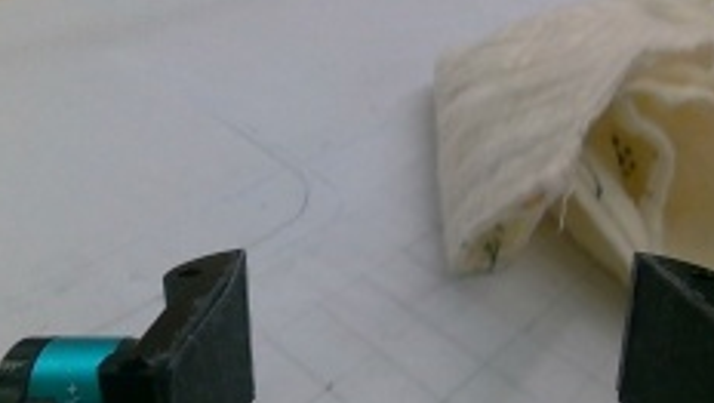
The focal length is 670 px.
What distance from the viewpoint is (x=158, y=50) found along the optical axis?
0.325m

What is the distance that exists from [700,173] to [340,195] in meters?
0.125

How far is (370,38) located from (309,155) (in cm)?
12.6

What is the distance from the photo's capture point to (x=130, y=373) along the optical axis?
0.069 metres

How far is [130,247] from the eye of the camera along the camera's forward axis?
8.27 inches

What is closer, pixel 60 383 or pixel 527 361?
pixel 60 383

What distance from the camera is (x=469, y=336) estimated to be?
0.636 feet

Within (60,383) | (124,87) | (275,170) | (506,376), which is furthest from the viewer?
(124,87)

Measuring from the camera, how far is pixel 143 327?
0.603ft

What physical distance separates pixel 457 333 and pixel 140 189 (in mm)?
120

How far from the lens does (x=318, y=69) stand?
0.327 meters

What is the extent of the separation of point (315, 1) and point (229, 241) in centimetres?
22.1

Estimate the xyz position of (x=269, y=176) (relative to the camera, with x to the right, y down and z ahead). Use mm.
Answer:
(-32, -9, 249)

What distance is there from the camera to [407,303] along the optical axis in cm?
20.2

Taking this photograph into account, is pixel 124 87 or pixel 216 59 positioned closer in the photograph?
pixel 124 87

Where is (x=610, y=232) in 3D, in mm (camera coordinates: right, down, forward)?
(82, 10, 214)

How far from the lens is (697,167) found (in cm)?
22.9
